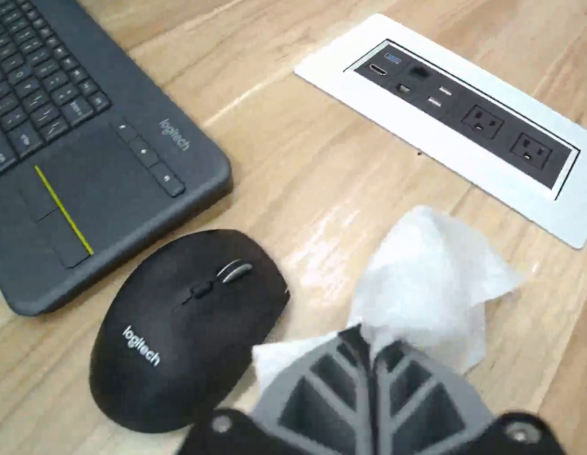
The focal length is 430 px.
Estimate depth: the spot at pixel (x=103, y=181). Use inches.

9.9 in.

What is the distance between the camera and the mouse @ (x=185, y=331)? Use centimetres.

18.6 cm.

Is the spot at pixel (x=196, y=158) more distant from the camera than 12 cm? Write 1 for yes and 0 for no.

1

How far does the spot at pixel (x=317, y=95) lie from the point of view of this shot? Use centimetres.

31.8 cm.

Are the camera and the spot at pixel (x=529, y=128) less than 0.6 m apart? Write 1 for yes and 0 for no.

1

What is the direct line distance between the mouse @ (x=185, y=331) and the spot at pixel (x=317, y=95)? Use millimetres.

204 mm.

